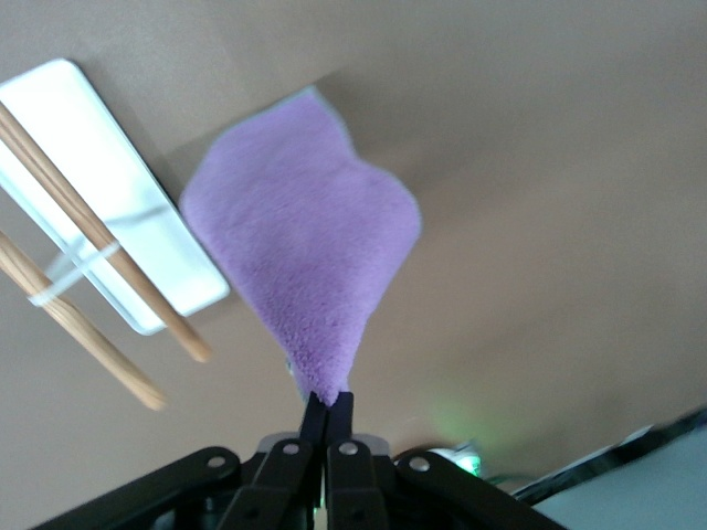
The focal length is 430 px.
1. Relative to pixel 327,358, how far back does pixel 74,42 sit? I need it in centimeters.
17.0
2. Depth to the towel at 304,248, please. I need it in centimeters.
18.2
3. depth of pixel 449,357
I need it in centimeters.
56.5
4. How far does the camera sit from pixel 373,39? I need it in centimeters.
36.5
